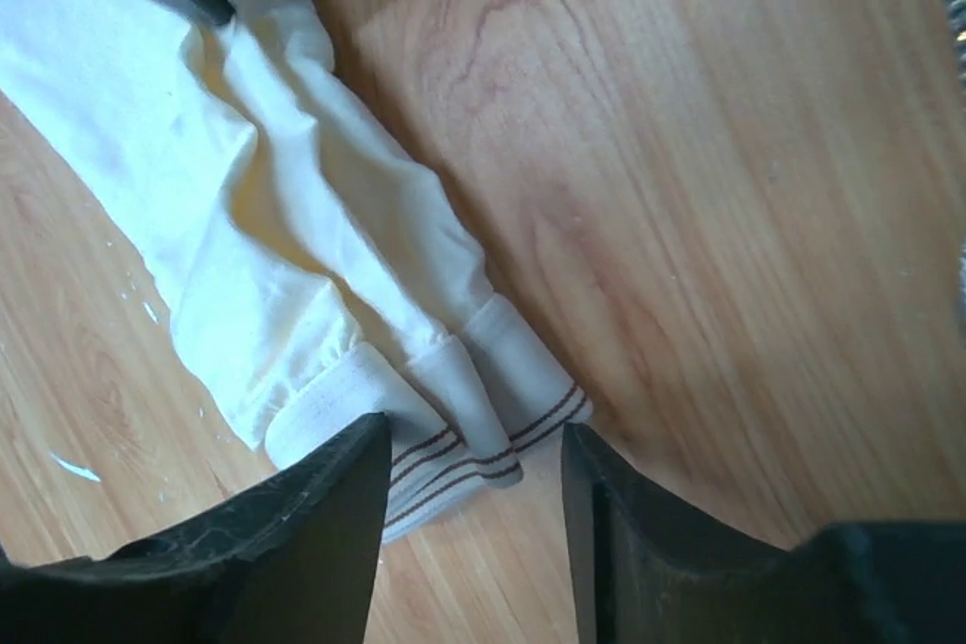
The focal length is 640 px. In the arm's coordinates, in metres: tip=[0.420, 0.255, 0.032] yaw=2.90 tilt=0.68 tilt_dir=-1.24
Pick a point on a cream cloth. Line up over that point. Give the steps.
Cream cloth: pixel (301, 239)
Spot straight below the gripper: (473, 431)
Offset right in the picture ~ -0.041 m
Offset up in the picture ~ 0.044 m
Picture right, in the arm's axes = (cos(yaw), sin(yaw)) = (cos(2.90), sin(2.90)) = (-0.971, 0.239)
Picture up, in the arm's axes = (-sin(yaw), cos(yaw)) = (-0.239, -0.971)
Move = offset right * picture right + offset up * picture up = -0.041 * (-0.971, 0.239) + 0.044 * (-0.239, -0.971) = (0.029, -0.053) m
Target = tip + move = (0.420, 0.255) + (0.029, -0.053) = (0.449, 0.202) m
Length of the move = sqrt(0.029**2 + (-0.053)**2) = 0.060 m
Lined up before the move (within 0.02 m)? 0.060 >= 0.02, so no
